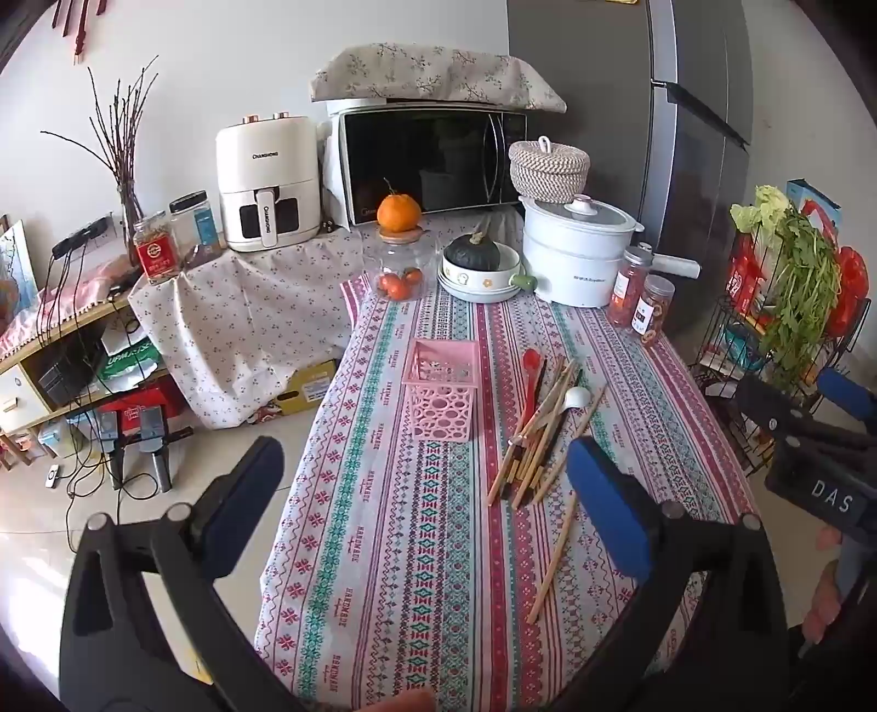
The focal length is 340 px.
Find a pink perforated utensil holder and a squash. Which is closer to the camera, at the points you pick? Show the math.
Pink perforated utensil holder: at (443, 409), depth ≈ 35.4 cm
Squash: at (476, 253), depth ≈ 58.5 cm
Compare the depths: 35.4 < 58.5
Closer to the camera: pink perforated utensil holder
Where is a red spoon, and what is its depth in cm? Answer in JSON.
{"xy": [531, 359], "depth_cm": 49.1}
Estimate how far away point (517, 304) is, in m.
0.620
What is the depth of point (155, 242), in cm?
51.6
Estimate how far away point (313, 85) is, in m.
0.415
